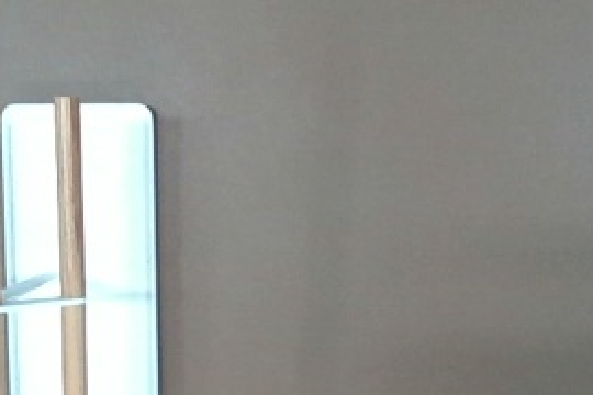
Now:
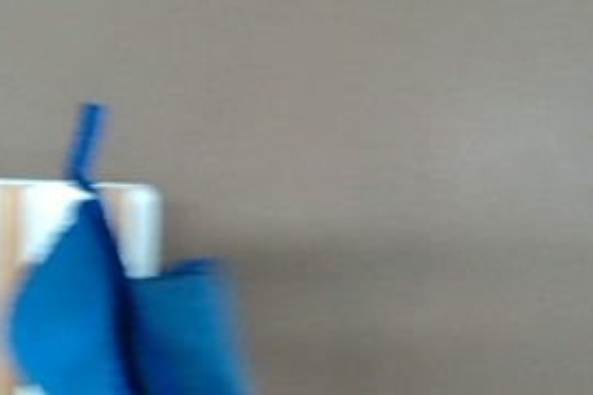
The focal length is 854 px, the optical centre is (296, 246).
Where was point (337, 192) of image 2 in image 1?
[310, 101]
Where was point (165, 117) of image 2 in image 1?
[165, 47]
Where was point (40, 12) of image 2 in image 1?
out of view
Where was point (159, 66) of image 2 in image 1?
[159, 8]
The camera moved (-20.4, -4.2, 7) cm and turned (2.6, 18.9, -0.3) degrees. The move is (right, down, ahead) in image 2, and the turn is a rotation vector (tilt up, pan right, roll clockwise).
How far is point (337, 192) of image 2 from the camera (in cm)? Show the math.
Same point in image 1: (310, 101)
Lens distortion: small
With the camera's turn undone = (310, 101) rotated by (-2.6, -18.9, 0.3) degrees = (21, 134)
Disparity in x = 21 - 337 = -316 px
Pixels from centre = 21 - 296 = -275 px
Depth = (focal length * move right - pixels from centre * move ahead) / disparity = (854 * (-20.4) - (-275) * 7) / (-316) = (-17421.6 - (-1925)) / (-316) = -15496.6 / (-316) = 49.0 cm
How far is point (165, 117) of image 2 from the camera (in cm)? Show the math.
Same point in image 1: (165, 47)
Lens distortion: small
With the camera's turn undone = (165, 47) rotated by (-2.6, -18.9, 0.3) degrees = (-147, 66)
Disparity in x = -147 - 165 = -312 px
Pixels from centre = -147 - 296 = -443 px
Depth = (focal length * move right - pixels from centre * move ahead) / disparity = (854 * (-20.4) - (-443) * 7) / (-312) = (-17421.6 - (-3101)) / (-312) = -14320.6 / (-312) = 45.9 cm
